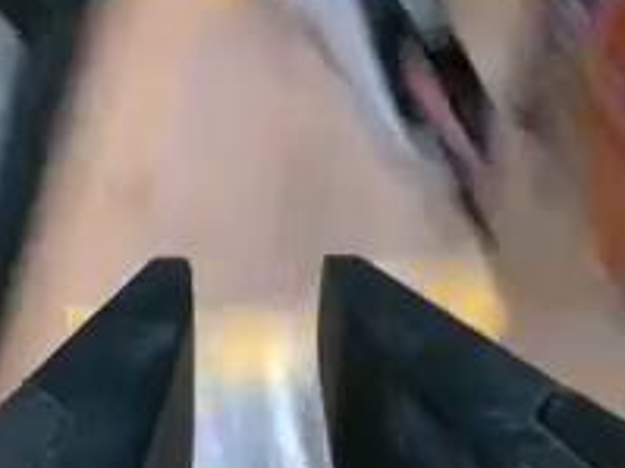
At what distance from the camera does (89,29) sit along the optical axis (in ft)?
1.723

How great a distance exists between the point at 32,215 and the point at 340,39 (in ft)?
0.801

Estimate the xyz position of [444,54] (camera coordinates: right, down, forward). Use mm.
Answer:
(35, -49, 278)

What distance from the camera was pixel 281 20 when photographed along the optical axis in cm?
48.0

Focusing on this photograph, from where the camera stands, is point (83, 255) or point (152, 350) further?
point (83, 255)

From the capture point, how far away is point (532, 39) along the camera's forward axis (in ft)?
1.145

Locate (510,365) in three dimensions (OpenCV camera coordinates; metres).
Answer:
(0.015, 0.010, 0.082)

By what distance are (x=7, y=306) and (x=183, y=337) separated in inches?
15.77

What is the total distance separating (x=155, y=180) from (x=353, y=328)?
37.7 centimetres

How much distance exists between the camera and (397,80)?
278 millimetres

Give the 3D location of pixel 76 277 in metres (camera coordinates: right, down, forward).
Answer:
(-0.108, 0.020, 0.456)

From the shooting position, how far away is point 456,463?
75 millimetres

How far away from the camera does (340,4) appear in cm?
28.2

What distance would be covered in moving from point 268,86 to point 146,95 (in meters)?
0.066

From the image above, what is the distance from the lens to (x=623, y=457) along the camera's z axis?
6.8 centimetres

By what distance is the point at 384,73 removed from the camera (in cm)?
27.8

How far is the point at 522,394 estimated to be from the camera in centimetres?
7.6

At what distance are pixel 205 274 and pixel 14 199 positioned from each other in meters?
0.112
